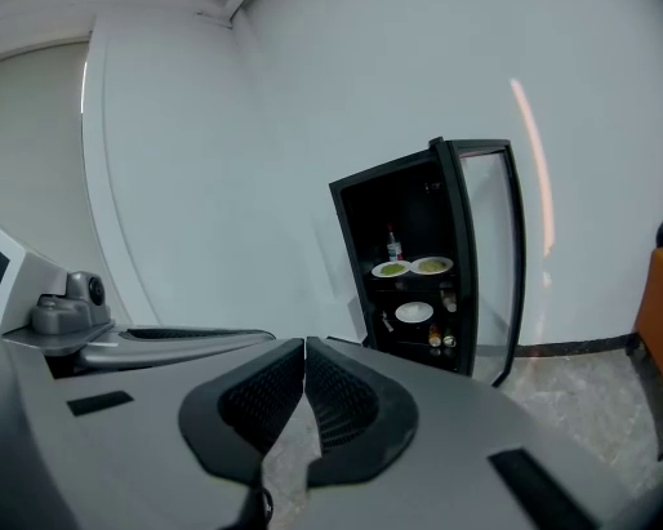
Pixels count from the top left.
So how far away from us is point (399, 312) in this picture? Tell me briefly. -> The picture puts point (399, 312) at a depth of 0.832 meters.
So how far away from us is point (212, 192) in this picture? Tell me briefly. -> The picture puts point (212, 192) at a depth of 0.799 meters.
So how far away from us is point (361, 160) in this picture? Tell me briefly. -> The picture puts point (361, 160) at a depth of 0.890 meters.
So how far away from us is point (243, 107) in this picture? Tell me briefly. -> The picture puts point (243, 107) at a depth of 0.882 meters.
